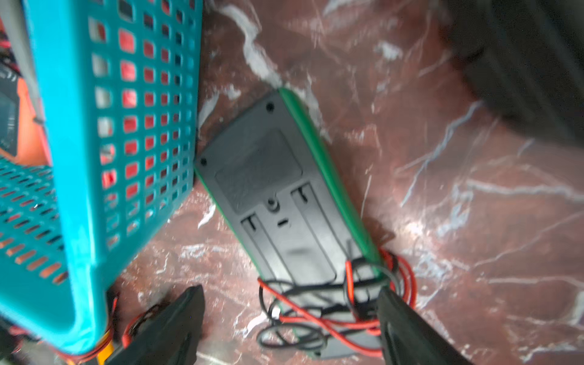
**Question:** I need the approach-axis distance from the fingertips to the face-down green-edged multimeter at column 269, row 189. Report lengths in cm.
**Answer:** 5.3

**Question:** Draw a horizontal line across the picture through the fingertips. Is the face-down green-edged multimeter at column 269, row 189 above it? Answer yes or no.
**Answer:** Yes.

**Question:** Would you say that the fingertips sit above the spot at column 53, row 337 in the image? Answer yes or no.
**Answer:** Yes.

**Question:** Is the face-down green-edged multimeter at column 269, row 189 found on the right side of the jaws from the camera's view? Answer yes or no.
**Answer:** No.

